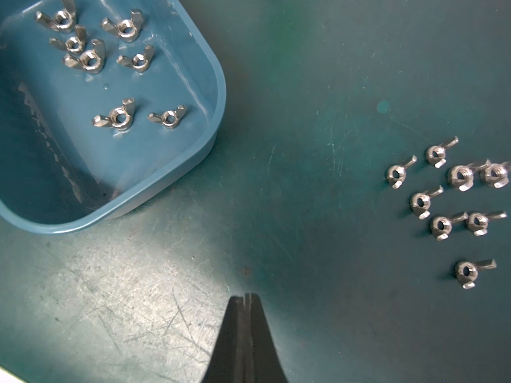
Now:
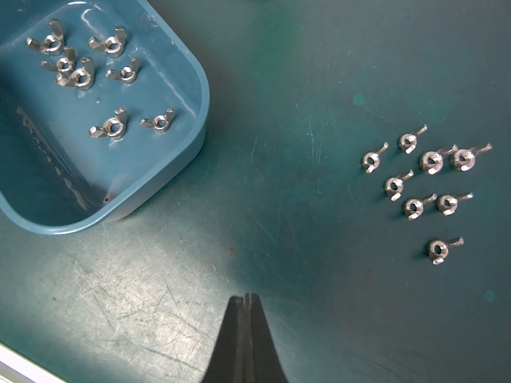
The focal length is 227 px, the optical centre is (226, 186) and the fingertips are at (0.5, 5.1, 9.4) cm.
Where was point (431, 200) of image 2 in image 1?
[461, 219]
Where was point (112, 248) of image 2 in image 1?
[119, 265]
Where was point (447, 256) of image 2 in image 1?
[476, 278]
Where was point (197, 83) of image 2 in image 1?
[213, 80]
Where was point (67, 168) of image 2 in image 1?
[66, 156]
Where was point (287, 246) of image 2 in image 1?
[306, 265]
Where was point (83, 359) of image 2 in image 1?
out of view
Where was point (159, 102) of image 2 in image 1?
[170, 96]
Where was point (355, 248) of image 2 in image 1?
[378, 268]
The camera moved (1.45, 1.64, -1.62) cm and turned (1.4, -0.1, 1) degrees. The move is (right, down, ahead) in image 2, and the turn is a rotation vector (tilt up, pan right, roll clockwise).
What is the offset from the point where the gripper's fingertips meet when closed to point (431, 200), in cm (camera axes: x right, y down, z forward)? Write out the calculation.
Same point in image 1: (461, 219)
Lens distortion: small
Corrected for the turn = (461, 219) rotated by (-1.4, 0.1, -1) degrees = (463, 221)
Parallax in x = 463 − 431 = 32 px
Pixels from centre = 463 − 226 = 237 px
Depth = (focal length × move right − pixels from centre × move ahead) ÷ parallax = (227 × 1.45 − 237 × (-1.62)) ÷ 32 = (329.15 − (-383.94)) ÷ 32 = 713.09 ÷ 32 = 22.3 cm
Right of the camera = (x − centre x) × depth ÷ focal length = (431 − 226) × 22.3 ÷ 227 = 20.1 cm
Down from the camera = (y − centre y) × depth ÷ focal length = (200 − 186) × 22.3 ÷ 227 = 1.4 cm
From the fingertips = (right, down, depth) − fingertips = (20.1, 1.4, 22.3) − (0.5, 5.1, 9.4) = (19.6, -3.7, 12.9) cm
Would the fingertips close on that exact spot? no
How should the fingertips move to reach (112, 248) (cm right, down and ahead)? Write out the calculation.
Same point in image 1: (119, 265)
Lens distortion: small
Corrected for the turn = (119, 265) rotated by (-1.4, 0.1, -1) degrees = (120, 273)
Parallax in y = 273 − 248 = 25 px
Pixels from centre = 273 − 186 = 87 px
Depth = (focal length × move down − pixels from centre × move ahead) ÷ parallax = (227 × 1.64 − 87 × (-1.62)) ÷ 25 = (372.28 − (-140.94)) ÷ 25 = 513.22 ÷ 25 = 20.5 cm
Right of the camera ≈ -10.3 cm
Down from the camera ≈ 5.2 cm
From the fingertips = (right, down, depth) − fingertips = (-10.3, 5.2, 20.5) − (0.5, 5.1, 9.4) = (-10.8, 0.1, 11.1) cm
Would the fingertips close on that exact spot? no
